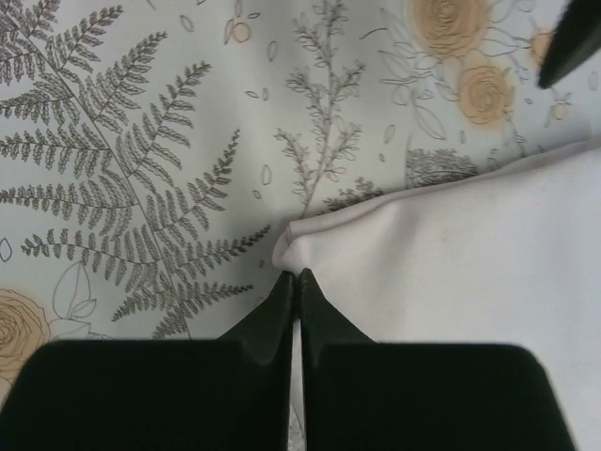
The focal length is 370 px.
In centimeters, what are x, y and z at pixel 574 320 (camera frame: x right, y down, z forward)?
(13.7, 4.6, 18.3)

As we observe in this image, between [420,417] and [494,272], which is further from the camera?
[494,272]

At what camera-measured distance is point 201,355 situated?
33 mm

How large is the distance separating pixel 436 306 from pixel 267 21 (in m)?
0.143

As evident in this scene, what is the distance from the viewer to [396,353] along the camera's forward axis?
3.3cm

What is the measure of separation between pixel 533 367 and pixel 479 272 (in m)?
0.153

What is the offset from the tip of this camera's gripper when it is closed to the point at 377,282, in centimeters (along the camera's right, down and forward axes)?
(3.5, 0.4, 1.3)

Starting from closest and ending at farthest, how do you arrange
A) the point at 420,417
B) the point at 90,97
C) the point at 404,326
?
the point at 420,417
the point at 90,97
the point at 404,326

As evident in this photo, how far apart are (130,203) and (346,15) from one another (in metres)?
0.118

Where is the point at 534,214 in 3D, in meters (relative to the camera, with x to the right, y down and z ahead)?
(0.110, -0.007, 0.172)

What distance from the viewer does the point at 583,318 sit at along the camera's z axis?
0.184m

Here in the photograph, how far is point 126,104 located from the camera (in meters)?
0.142

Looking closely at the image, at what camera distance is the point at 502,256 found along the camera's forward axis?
172 millimetres

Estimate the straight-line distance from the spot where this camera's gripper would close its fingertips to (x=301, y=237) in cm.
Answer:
1.7

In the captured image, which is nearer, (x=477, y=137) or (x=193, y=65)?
(x=193, y=65)

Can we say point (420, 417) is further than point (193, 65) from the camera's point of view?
No

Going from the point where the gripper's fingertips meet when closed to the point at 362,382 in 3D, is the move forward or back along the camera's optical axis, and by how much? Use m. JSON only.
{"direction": "back", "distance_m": 0.118}

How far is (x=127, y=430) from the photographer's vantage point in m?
0.029

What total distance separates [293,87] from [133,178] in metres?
0.074

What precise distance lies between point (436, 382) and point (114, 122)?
5.87 inches

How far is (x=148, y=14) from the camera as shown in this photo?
0.452 feet

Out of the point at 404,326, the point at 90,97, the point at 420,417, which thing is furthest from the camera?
the point at 404,326

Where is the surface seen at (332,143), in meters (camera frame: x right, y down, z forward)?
(0.014, -0.037, 0.159)

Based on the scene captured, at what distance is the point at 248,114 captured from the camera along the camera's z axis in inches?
5.93

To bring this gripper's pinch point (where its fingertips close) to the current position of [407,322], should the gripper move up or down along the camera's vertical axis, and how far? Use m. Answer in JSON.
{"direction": "down", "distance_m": 0.023}

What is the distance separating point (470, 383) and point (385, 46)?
0.157 metres

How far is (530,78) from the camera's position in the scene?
172 millimetres
